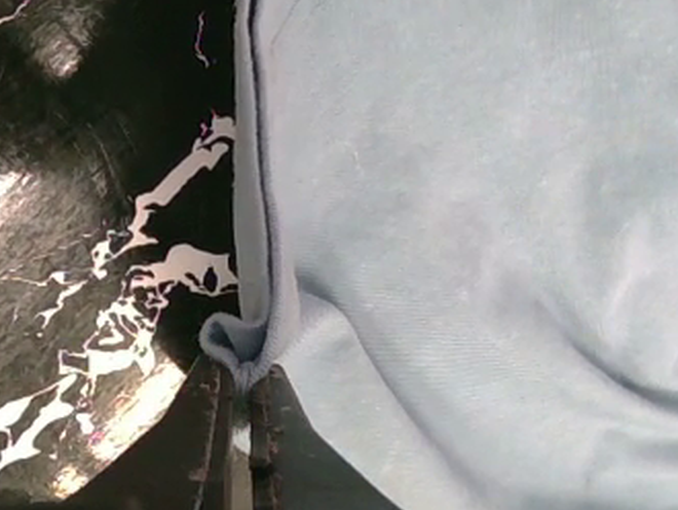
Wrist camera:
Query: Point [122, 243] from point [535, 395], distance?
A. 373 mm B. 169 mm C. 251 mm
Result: B
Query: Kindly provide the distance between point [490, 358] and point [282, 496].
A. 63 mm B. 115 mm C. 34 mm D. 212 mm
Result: D
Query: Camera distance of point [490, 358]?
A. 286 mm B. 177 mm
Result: A
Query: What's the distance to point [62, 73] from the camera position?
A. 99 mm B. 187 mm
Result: B
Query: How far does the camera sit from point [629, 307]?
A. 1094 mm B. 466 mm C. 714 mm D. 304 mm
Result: D
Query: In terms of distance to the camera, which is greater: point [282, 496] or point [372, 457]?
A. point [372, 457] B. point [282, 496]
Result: A
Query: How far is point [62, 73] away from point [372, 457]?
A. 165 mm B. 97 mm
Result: A
